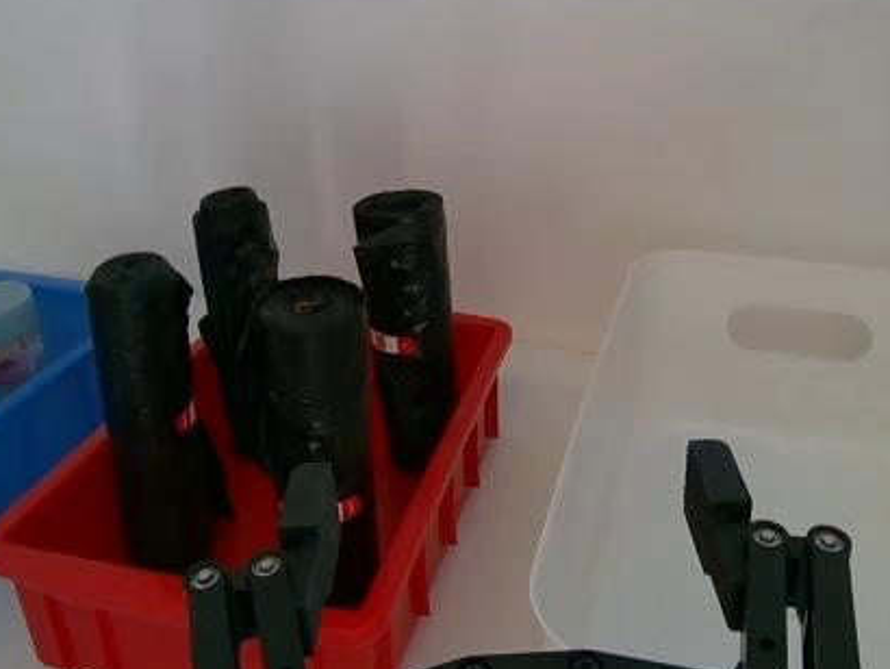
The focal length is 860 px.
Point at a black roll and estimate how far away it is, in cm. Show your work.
Location: (170, 472)
Edge pixels: (107, 420), (190, 406)
Size in the image = √((190 − 107)² + (420 − 406)²) = 84 px
Real size ≈ 3.6 cm
Distance = focal length × real size ÷ size in the image = 860 × 3.6 ÷ 84 = 36.9 cm
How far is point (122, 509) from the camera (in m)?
0.40
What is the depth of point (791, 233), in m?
0.54
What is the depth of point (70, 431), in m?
0.49
